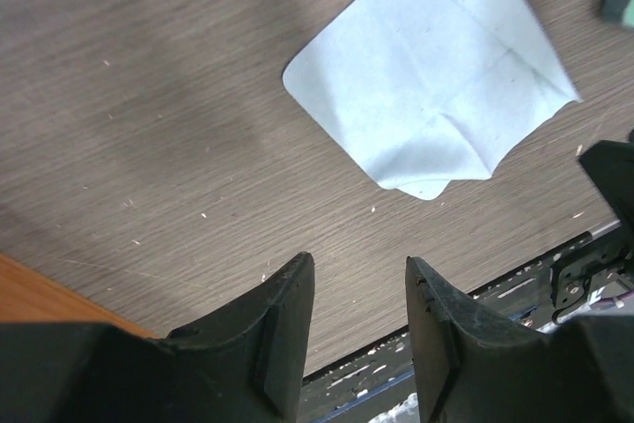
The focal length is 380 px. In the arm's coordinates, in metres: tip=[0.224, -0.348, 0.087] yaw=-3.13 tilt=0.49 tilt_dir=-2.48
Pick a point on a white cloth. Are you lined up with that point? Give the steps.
White cloth: at (428, 79)
Spot straight below the gripper: (308, 179)
Offset right in the picture ≈ 0.067 m
Offset up in the picture ≈ 0.046 m
Picture right, in the arm's axes = (cos(yaw), sin(yaw)) = (cos(-3.13), sin(-3.13)) = (-1.000, -0.012)
Picture up, in the arm's axes = (-sin(yaw), cos(yaw)) = (0.012, -1.000)
Move = offset right × picture right + offset up × picture up = 0.067 × (-1.000, -0.012) + 0.046 × (0.012, -1.000) = (-0.066, -0.047) m
New position = tip + move = (0.224, -0.348) + (-0.066, -0.047) = (0.158, -0.395) m
Length of the move = √((-0.066)² + (-0.047)²) = 0.081 m
Lined up (within 0.02 m)? 0.081 ≥ 0.02, so no
